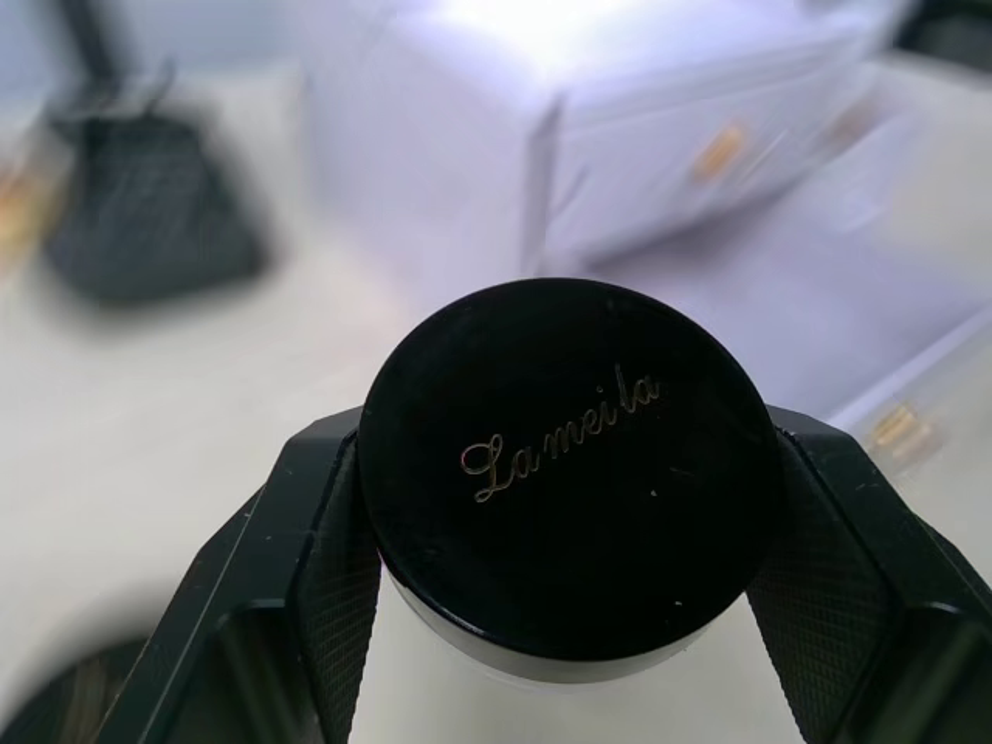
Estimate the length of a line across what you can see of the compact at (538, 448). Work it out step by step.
Real size: about 4.9 cm
Endpoints: (417, 327), (710, 620)
Apparent size = sqrt((710 - 417)^2 + (620 - 327)^2) = 414 px
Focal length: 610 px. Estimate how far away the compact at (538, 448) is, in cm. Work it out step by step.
Depth = focal length * real size / apparent size = 610 * 4.9 / 414 = 7.2 cm
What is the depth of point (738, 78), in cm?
21.7
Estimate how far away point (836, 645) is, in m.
0.064
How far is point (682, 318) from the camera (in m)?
0.083
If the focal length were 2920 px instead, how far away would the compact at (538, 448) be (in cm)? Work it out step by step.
Depth = focal length * real size / apparent size = 2920 * 4.9 / 414 = 34.6 cm
